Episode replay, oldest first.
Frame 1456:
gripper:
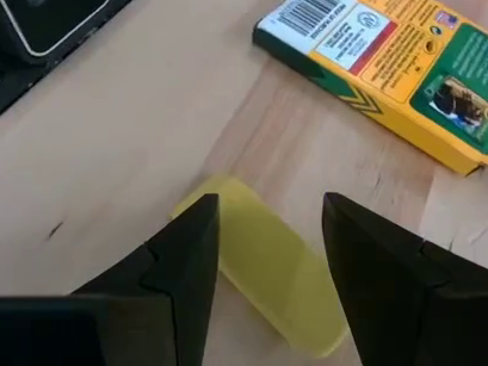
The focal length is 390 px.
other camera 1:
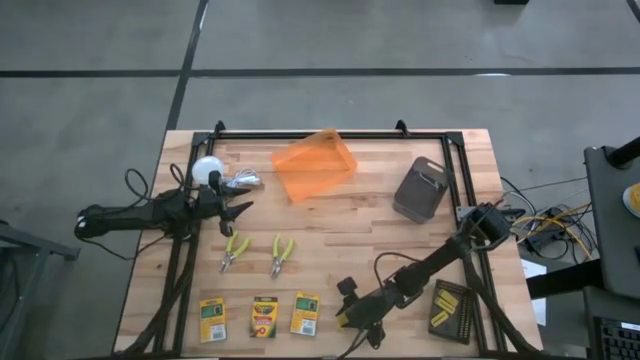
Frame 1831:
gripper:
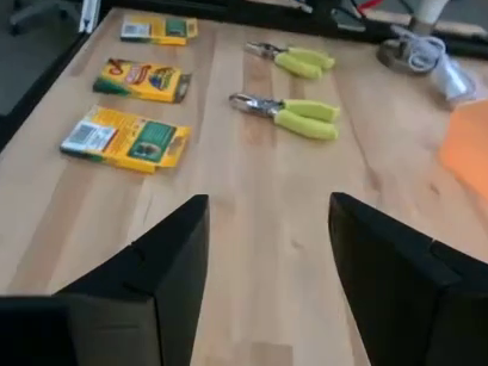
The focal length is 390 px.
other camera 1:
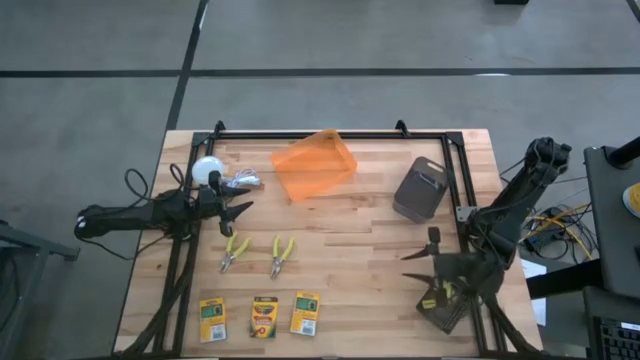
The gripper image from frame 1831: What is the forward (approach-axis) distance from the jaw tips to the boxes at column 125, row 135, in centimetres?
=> about 28.1 cm
